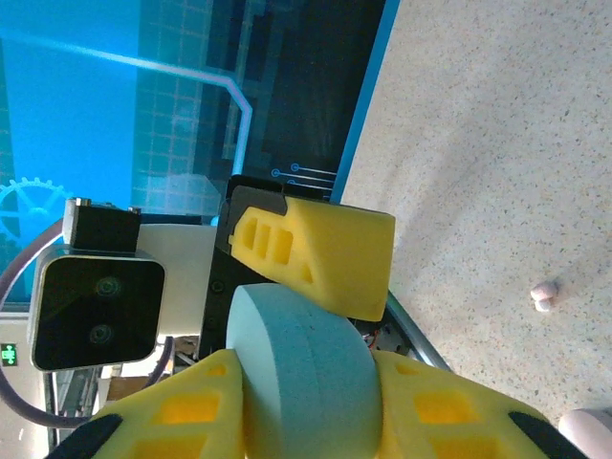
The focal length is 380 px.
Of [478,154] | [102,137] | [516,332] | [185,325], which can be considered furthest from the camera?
[102,137]

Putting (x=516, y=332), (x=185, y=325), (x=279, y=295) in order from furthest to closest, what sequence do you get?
(x=516, y=332)
(x=185, y=325)
(x=279, y=295)

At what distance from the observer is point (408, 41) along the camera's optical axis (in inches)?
23.23

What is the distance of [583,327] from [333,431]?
1.065 ft

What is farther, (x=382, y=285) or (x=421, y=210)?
(x=421, y=210)

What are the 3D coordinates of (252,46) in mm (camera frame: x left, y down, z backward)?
(98, -337, -671)

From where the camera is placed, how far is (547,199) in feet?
1.140

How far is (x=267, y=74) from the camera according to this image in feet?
2.291

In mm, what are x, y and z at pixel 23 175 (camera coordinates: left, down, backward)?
(511, -104, -666)

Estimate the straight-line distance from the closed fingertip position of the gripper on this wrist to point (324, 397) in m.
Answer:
0.018

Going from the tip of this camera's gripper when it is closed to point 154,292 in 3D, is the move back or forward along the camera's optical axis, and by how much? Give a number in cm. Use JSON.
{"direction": "forward", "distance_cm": 5.2}

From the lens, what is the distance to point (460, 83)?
1.546 ft

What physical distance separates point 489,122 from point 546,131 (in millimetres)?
76

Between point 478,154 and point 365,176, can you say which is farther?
point 365,176

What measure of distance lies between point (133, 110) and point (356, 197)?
0.435m

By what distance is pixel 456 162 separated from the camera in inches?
18.31

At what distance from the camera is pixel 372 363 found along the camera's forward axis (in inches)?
3.25

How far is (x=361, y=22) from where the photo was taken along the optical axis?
70.0 cm

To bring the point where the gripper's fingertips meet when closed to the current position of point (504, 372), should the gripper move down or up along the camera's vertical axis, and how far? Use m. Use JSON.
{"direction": "down", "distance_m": 0.105}

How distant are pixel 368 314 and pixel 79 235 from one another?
109mm

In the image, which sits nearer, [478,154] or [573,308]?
[573,308]

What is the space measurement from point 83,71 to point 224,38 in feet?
0.790

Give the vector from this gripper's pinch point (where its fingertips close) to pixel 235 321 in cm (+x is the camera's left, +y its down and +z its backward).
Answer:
(2.0, -1.1, -0.6)

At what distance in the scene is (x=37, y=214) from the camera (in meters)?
0.702

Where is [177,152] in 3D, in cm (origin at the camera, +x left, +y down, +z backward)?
(25.1, -15.6, -72.0)

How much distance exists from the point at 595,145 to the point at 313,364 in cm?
35.1

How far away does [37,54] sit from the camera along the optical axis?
23.29 inches
